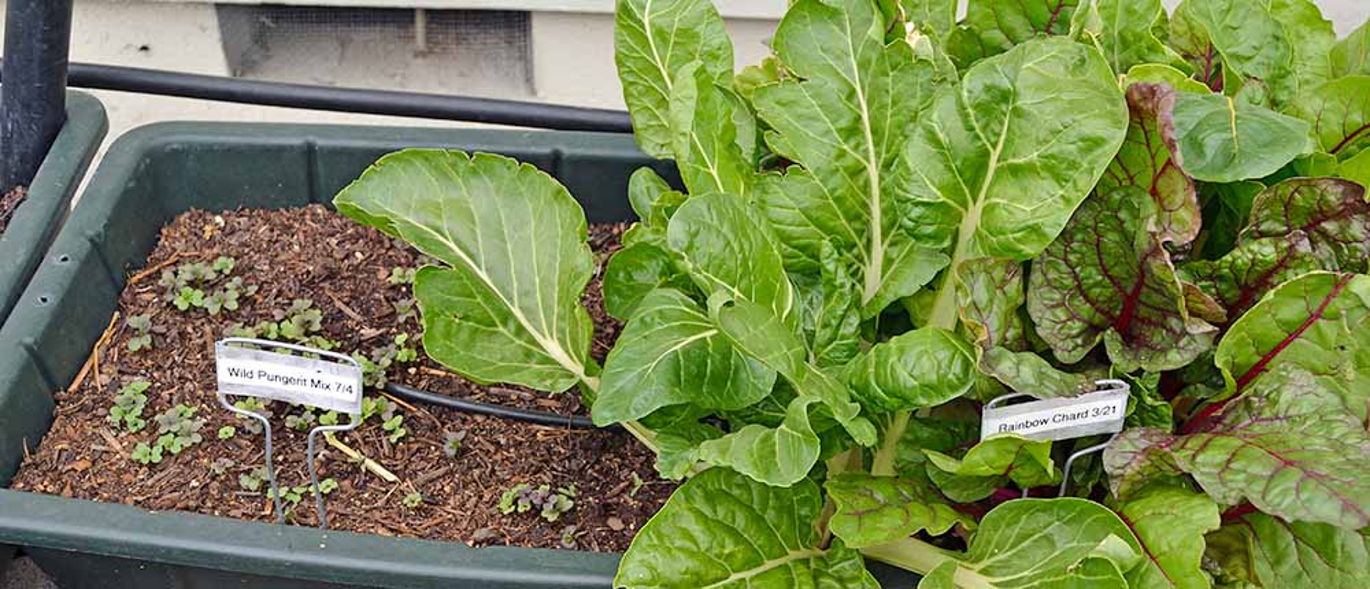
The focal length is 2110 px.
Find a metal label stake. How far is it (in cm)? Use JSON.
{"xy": [292, 391], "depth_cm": 128.3}
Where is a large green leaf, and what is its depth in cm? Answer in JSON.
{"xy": [1011, 154], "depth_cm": 120.0}
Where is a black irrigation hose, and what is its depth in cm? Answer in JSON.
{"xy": [489, 407], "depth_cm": 141.5}
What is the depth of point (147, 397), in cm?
141.8
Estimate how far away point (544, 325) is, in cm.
132.3
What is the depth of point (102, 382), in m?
1.43
